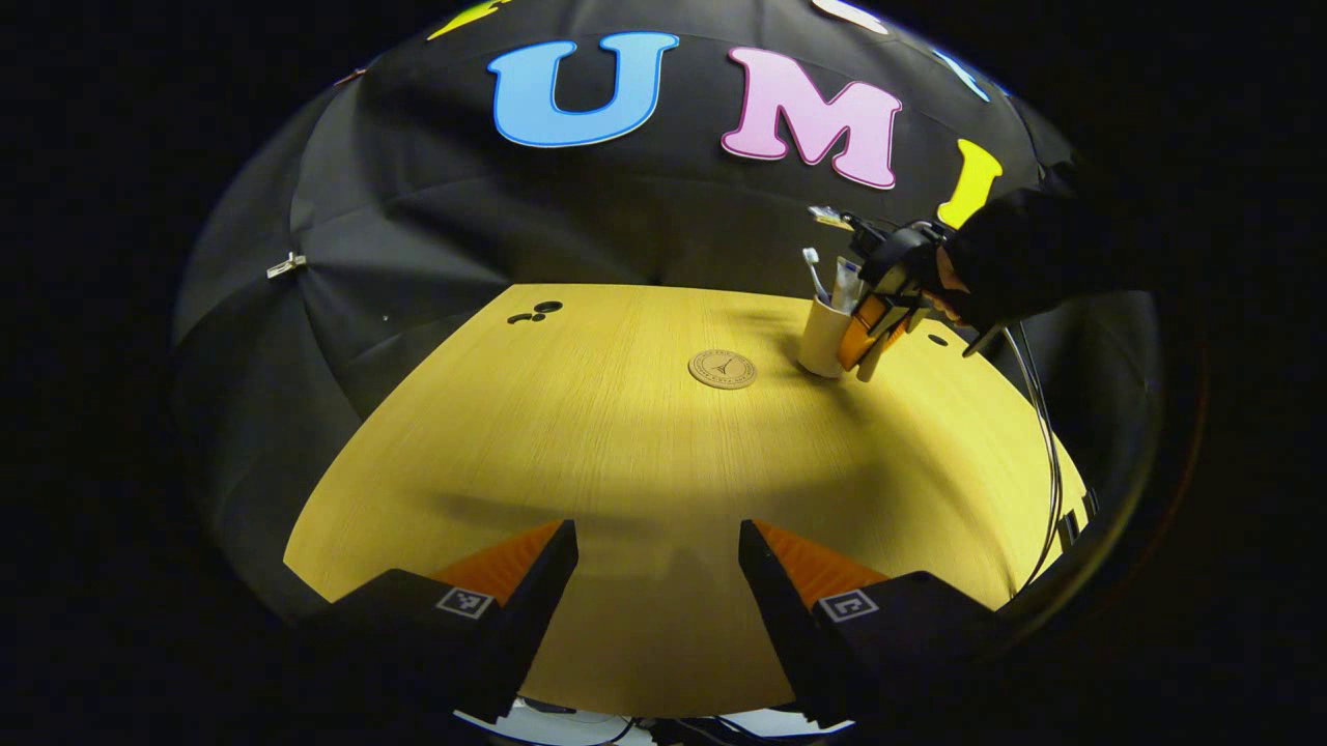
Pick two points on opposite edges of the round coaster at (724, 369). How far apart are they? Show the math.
Real span ≈ 8.9 cm
Opposite edges: (688, 369), (756, 369)
Apparent span = 756 − 688 = 68 px
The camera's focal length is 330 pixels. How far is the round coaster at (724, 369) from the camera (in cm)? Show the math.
Depth = focal length × real span ÷ apparent span = 330 × 8.9 ÷ 68 = 43.2 cm
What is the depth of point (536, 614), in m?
0.078
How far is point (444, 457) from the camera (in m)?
0.266
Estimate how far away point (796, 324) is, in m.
0.548
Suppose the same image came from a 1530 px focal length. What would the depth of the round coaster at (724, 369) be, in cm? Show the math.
Depth = focal length × real span ÷ apparent span = 1530 × 8.9 ÷ 68 = 200.2 cm
